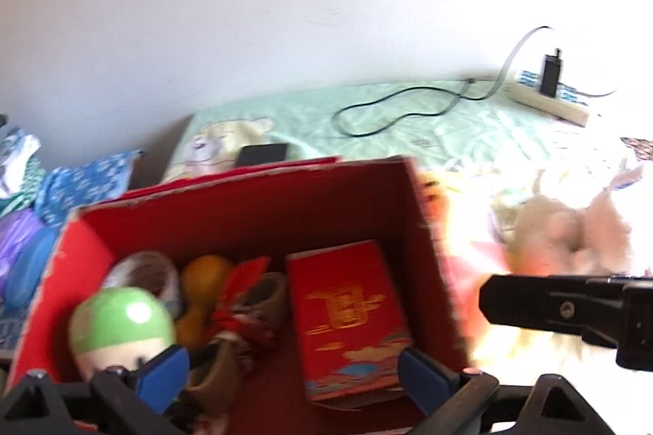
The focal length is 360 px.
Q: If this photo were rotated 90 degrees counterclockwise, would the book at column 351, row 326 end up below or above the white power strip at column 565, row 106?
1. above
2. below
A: 2
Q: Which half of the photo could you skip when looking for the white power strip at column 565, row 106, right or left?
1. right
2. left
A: 2
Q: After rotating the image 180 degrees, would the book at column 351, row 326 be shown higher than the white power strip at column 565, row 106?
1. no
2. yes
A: 2
